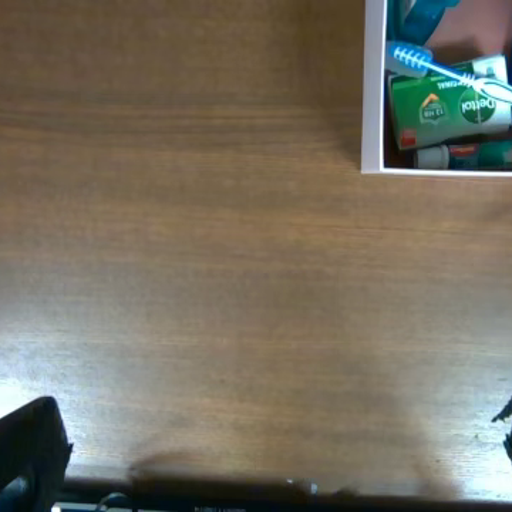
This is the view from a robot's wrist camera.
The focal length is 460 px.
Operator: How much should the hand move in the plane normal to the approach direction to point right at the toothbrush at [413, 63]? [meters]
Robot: right: 0.085 meters, up: 0.052 meters
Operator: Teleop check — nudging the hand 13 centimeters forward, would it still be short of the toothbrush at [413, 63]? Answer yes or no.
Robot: yes
